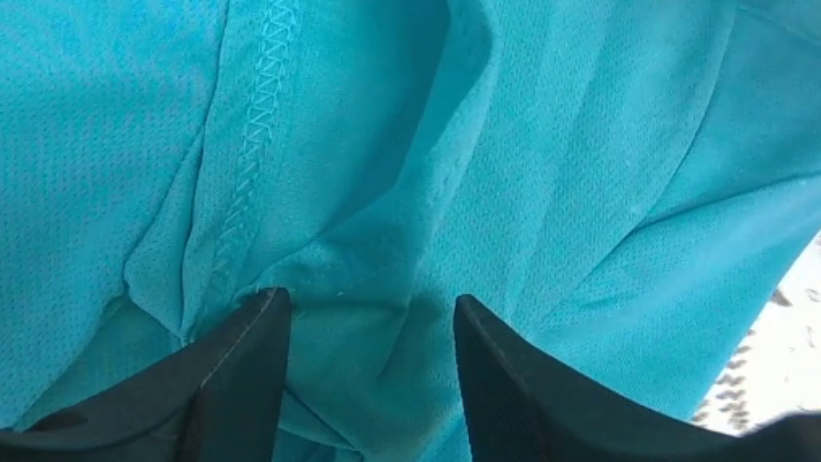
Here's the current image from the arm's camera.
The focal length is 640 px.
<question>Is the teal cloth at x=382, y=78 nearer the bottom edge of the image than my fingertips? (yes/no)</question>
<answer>no</answer>
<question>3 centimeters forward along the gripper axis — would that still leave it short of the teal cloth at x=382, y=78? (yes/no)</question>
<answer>yes</answer>
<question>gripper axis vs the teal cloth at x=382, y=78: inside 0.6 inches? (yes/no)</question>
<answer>no</answer>
